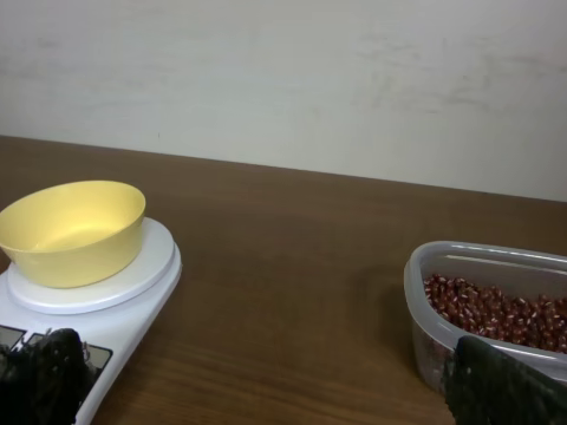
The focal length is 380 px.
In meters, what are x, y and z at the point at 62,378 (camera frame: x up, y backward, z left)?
(-0.037, -0.084, 0.050)

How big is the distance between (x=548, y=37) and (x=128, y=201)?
540 millimetres

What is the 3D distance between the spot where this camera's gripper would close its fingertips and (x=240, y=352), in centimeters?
22.8

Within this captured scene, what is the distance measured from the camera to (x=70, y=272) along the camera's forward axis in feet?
0.938

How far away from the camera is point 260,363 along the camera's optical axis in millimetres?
299

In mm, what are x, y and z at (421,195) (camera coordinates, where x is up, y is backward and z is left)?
(25, -573, -203)

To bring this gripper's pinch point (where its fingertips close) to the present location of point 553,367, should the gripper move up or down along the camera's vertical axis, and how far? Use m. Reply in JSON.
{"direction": "down", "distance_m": 0.054}

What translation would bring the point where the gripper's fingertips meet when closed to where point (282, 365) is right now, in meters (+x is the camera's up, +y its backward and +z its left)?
(-0.084, -0.203, -0.003)

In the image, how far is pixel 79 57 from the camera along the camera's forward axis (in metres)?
0.617

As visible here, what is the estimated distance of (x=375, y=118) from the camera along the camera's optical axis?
22.60 inches

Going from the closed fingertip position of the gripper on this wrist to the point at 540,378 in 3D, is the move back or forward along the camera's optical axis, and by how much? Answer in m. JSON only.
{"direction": "back", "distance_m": 0.023}

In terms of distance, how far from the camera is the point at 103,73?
24.48 inches

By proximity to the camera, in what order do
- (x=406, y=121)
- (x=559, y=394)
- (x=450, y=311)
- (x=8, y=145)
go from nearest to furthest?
(x=559, y=394) < (x=450, y=311) < (x=406, y=121) < (x=8, y=145)

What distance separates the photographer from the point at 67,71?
63.1cm

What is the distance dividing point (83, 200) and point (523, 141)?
0.572m

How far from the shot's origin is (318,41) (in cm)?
54.0

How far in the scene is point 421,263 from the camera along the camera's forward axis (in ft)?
0.990

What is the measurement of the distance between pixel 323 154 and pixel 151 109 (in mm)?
296

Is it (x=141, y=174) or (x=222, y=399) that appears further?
(x=141, y=174)

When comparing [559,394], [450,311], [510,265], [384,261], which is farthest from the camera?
[384,261]

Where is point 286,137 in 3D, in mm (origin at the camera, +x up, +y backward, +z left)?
(120, -614, -5)

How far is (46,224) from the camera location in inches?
13.72

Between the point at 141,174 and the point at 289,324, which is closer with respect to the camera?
the point at 289,324

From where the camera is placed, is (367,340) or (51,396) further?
(367,340)

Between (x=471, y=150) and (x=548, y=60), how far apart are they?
0.141m

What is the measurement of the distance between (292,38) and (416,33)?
16.8 centimetres

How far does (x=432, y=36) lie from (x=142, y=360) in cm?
51.3
